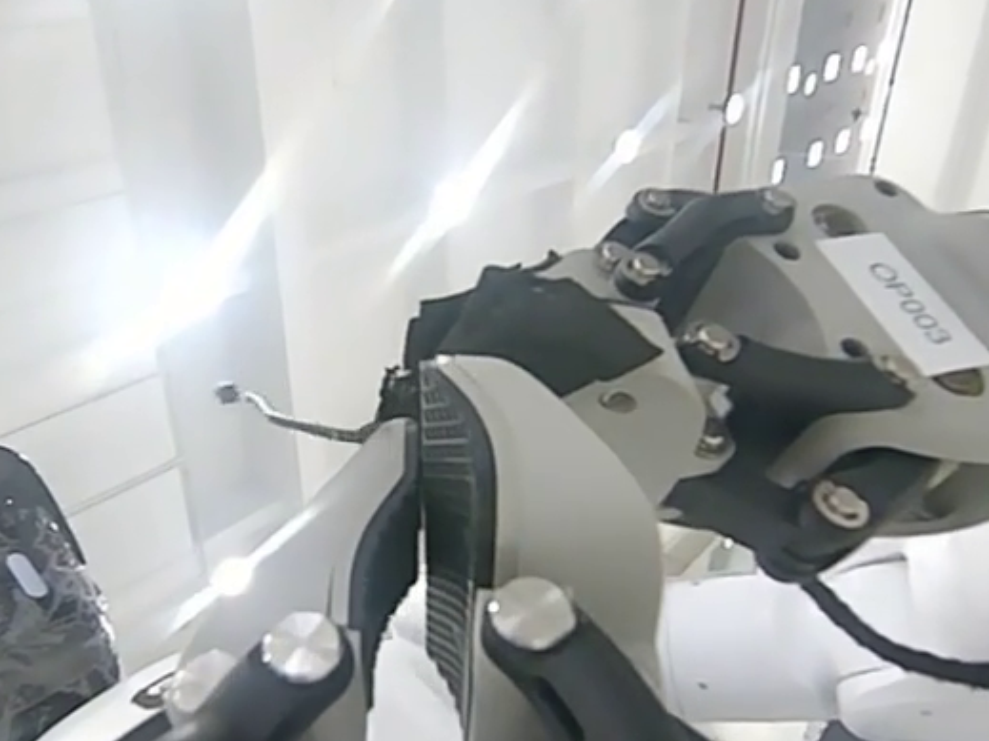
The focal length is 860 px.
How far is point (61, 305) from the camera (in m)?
4.902
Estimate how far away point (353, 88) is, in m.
5.404
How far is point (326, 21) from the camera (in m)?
5.185
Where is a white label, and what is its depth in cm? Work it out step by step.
Position in the image: (919, 322)
Endpoints: (842, 237), (963, 369)
Size in the image = sqrt((963 - 842)^2 + (369 - 237)^2) = 179 px
Real size ≈ 3.5 cm
Depth = focal length * real size / size in the image = 860 * 3.5 / 179 = 16.8 cm
